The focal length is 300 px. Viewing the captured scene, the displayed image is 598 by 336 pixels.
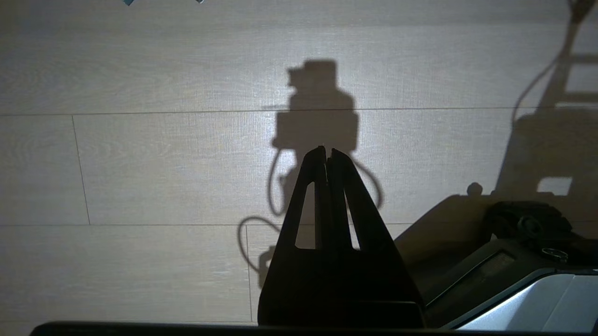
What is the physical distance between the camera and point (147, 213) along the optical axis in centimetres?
54.1

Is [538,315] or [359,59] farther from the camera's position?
[359,59]

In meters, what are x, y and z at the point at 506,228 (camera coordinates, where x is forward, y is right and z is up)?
(0.435, 0.298, -0.082)

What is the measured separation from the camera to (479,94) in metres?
0.485

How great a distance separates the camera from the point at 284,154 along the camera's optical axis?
0.512 meters

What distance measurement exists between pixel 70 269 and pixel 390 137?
0.638m

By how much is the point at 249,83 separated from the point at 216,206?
0.713 feet

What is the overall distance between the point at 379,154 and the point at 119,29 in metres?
0.463

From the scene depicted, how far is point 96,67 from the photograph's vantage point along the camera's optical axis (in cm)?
49.1

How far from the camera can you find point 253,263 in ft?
1.815

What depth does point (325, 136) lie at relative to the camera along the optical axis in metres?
0.505

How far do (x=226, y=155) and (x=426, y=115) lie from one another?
13.28 inches

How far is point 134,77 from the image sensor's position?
493mm

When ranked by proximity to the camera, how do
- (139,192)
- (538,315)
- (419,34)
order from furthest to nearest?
(139,192) > (419,34) > (538,315)

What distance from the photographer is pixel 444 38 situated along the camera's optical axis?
0.469 metres

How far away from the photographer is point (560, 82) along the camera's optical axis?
1.568 ft

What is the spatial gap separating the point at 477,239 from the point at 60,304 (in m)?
0.795

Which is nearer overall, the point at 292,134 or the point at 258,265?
the point at 292,134

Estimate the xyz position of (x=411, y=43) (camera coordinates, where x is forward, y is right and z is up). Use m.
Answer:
(0.471, 0.175, 0.201)

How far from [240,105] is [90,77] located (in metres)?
0.253

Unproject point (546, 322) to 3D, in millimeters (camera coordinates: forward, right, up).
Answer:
(289, 237, -144)

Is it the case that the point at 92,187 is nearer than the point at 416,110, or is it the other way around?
the point at 416,110

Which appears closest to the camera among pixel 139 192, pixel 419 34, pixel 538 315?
pixel 538 315
